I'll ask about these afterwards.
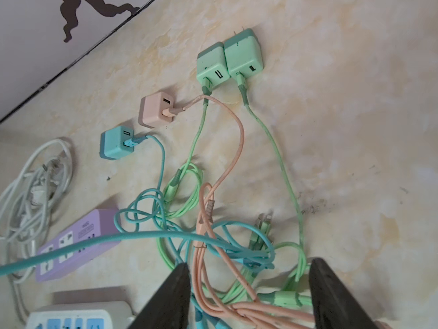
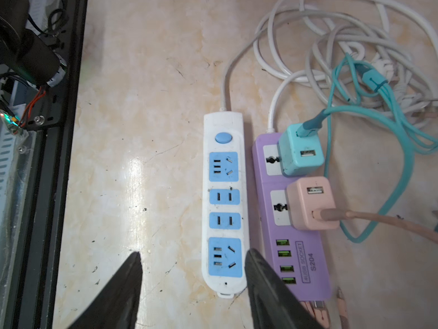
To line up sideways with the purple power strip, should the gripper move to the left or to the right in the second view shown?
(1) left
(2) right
(2) right
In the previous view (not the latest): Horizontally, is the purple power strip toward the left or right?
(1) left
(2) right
(1) left
